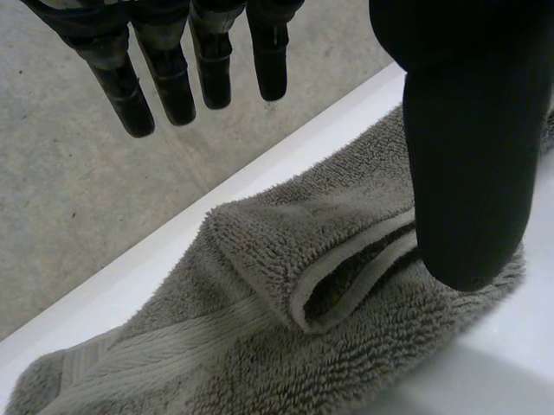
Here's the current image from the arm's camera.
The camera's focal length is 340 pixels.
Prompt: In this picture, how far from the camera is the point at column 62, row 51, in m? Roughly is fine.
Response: Around 0.53 m.

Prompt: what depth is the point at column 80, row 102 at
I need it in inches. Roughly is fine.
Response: I'd estimate 22 in.

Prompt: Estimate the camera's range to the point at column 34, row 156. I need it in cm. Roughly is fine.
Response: It's about 52 cm away.

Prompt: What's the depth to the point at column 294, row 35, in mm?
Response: 727 mm or so.

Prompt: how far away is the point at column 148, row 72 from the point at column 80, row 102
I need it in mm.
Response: Somewhere around 123 mm.

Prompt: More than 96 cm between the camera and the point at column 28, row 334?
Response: no

